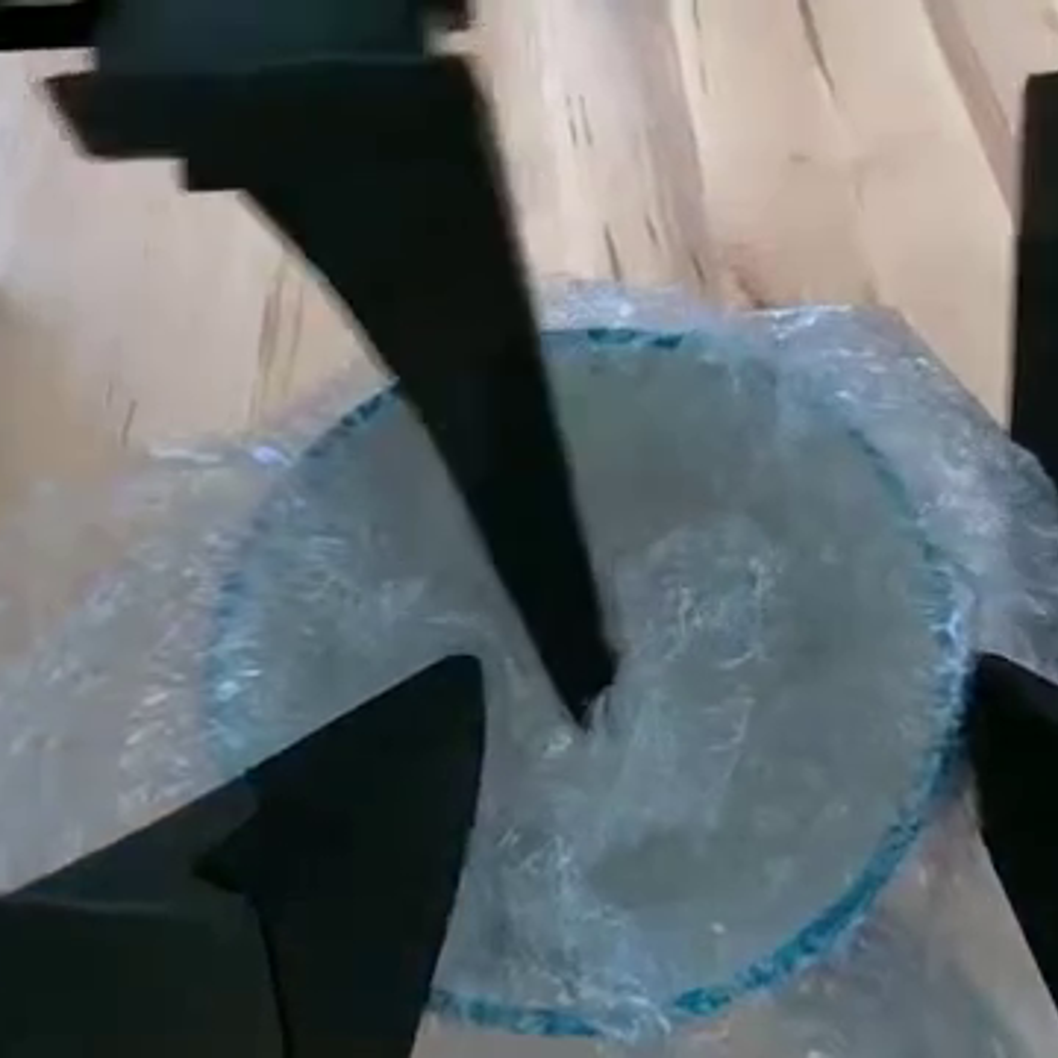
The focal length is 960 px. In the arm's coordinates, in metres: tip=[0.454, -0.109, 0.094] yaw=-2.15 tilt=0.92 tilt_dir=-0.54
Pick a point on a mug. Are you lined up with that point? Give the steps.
Mug: pixel (606, 733)
Spot straight below the gripper: (715, 898)
Gap right in the image: about -0.015 m
Gap up in the image: about 0.002 m
Image right, in the arm's axes = (cos(yaw), sin(yaw)) = (cos(-2.15), sin(-2.15)) = (-0.547, -0.837)
Image up, in the arm's axes = (-sin(yaw), cos(yaw)) = (0.837, -0.547)
Move = gap right * image right + gap up * image up = -0.015 * (-0.547, -0.837) + 0.002 * (0.837, -0.547) = (0.010, 0.011) m
New position = tip + move = (0.454, -0.109) + (0.010, 0.011) = (0.464, -0.098) m
Length of the move = sqrt(0.010^2 + 0.011^2) = 0.015 m
Lined up (within 0.02 m)? 0.015 < 0.02, so yes
